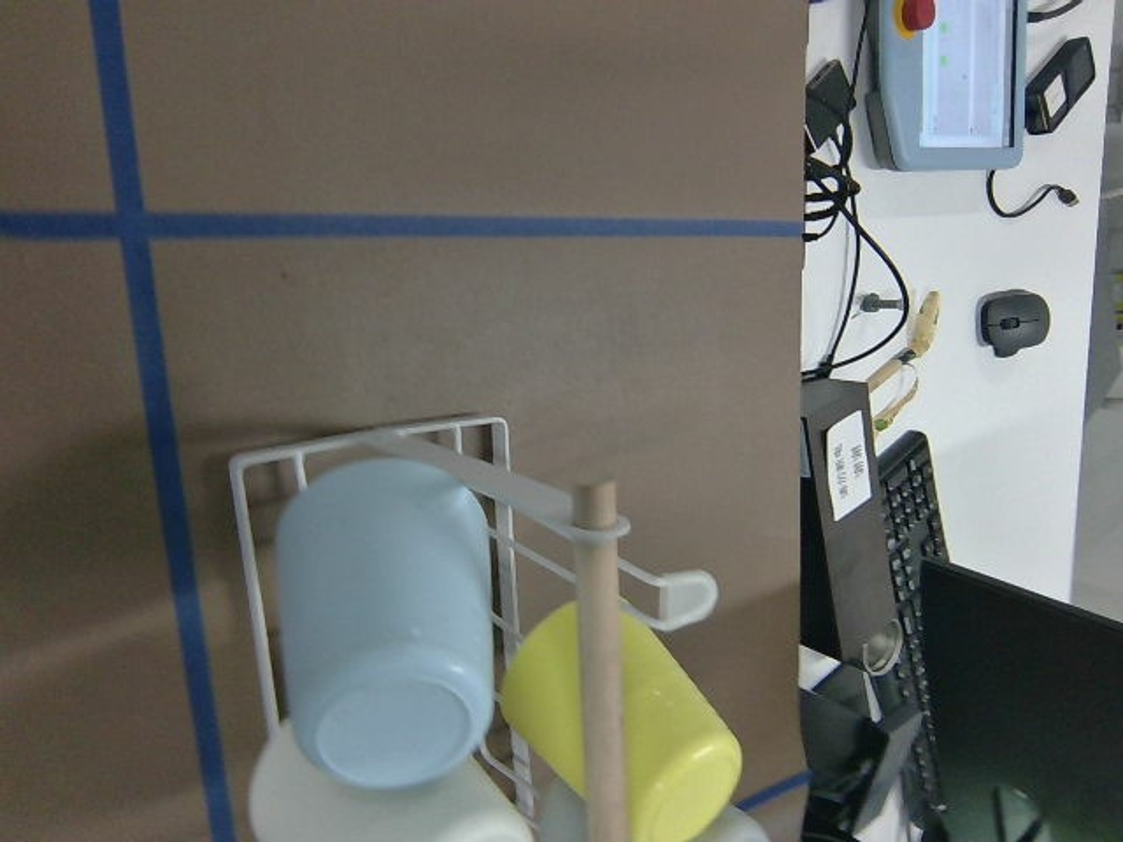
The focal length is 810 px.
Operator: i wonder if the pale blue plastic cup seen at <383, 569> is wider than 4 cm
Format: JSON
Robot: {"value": true}
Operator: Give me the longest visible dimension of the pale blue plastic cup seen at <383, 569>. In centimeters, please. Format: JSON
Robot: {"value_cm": 10.4}
